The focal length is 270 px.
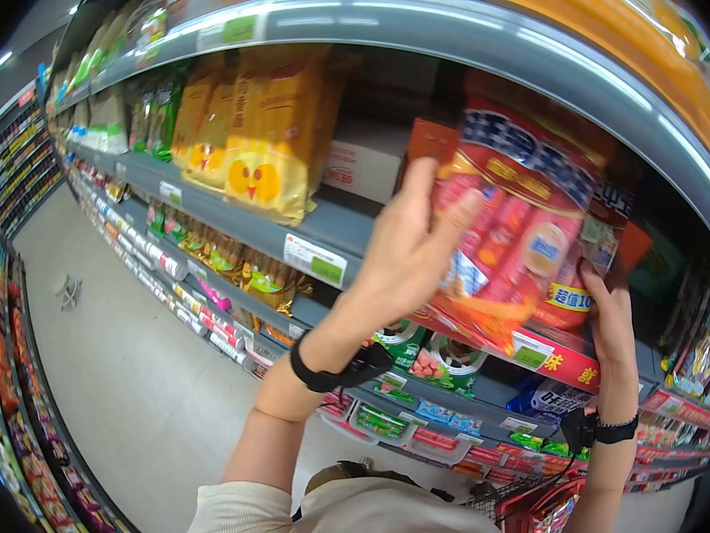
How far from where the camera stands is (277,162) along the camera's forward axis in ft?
0.900

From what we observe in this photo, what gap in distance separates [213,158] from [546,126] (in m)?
0.393

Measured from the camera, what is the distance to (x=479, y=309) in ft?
0.636

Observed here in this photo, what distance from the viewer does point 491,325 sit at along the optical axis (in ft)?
0.641

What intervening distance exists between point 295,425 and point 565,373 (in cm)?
32.7

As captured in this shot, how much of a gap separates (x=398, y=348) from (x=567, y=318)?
0.281m

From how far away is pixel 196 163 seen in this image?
13.70 inches

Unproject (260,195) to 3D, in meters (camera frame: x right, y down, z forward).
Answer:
(-0.112, -0.084, 0.302)

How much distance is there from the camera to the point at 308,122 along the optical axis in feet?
0.873

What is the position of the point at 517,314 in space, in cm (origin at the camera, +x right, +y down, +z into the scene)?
(12.7, 3.7, 18.4)

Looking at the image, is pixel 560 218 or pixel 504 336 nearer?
pixel 560 218

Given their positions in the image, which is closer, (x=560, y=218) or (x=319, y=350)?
(x=560, y=218)

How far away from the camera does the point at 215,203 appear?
345mm

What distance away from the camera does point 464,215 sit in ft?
0.574

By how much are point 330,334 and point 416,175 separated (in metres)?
0.138

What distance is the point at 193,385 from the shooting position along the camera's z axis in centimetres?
124.1

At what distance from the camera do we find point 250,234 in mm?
336

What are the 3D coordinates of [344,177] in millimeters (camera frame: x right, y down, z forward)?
(-14, -118, 351)

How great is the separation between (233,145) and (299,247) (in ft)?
0.505

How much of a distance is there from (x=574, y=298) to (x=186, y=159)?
579 mm
